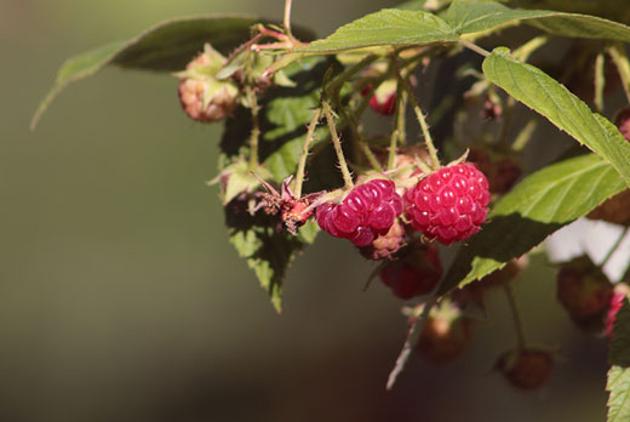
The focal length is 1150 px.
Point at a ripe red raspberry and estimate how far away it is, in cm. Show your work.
Position in the image: (362, 212)
Opposite edges: (322, 228), (400, 198)
Size in pixels = √((400 − 322)² + (228 − 198)²) = 84 px
Real size ≈ 1.6 cm
Distance from the camera = focal length × real size ÷ size in pixels = 1150 × 1.6 ÷ 84 = 21.9 cm
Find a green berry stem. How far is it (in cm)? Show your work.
Position in the image: (421, 121)
Opposite edges: (396, 68), (439, 167)
Size in pixels = √((439 − 396)² + (167 − 68)²) = 108 px
Real size ≈ 2.2 cm
Distance from the camera = focal length × real size ÷ size in pixels = 1150 × 2.2 ÷ 108 = 23.4 cm
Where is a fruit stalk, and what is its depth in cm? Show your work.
Position in the image: (337, 144)
Opposite edges: (324, 101), (350, 187)
Size in pixels = √((350 − 324)² + (187 − 101)²) = 90 px
Real size ≈ 1.8 cm
Distance from the camera = focal length × real size ÷ size in pixels = 1150 × 1.8 ÷ 90 = 23.0 cm
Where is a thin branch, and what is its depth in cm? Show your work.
Position in the image: (305, 152)
Opposite edges: (296, 197), (318, 108)
Size in pixels = √((318 − 296)² + (197 − 108)²) = 92 px
Real size ≈ 1.8 cm
Distance from the camera = focal length × real size ÷ size in pixels = 1150 × 1.8 ÷ 92 = 22.5 cm
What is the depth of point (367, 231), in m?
0.225
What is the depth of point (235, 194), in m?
0.252
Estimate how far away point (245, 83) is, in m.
0.250
